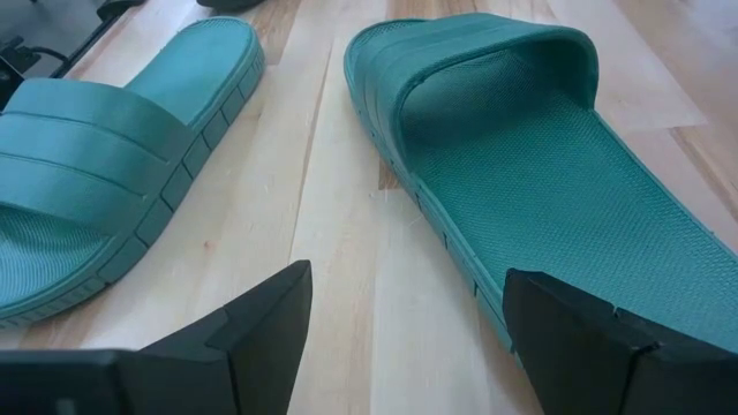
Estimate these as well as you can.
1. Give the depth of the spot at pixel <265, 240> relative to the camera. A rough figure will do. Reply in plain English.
The distance between the camera and the spot at pixel <265, 240> comes out to 20 centimetres.
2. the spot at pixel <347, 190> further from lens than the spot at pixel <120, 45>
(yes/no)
No.
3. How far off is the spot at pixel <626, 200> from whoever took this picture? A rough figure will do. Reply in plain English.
The distance between the camera and the spot at pixel <626, 200> comes out to 15 centimetres.
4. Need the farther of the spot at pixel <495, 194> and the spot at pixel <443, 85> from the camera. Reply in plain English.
In this photo, of the spot at pixel <495, 194> and the spot at pixel <443, 85>, the more distant one is the spot at pixel <443, 85>.
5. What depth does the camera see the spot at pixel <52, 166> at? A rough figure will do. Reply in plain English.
The estimated depth of the spot at pixel <52, 166> from the camera is 18 centimetres.
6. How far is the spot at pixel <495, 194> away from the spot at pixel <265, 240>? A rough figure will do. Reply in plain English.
The straight-line distance between the spot at pixel <495, 194> and the spot at pixel <265, 240> is 12 centimetres.
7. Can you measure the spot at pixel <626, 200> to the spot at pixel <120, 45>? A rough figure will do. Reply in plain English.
As the crow flies, the spot at pixel <626, 200> to the spot at pixel <120, 45> is 47 centimetres.
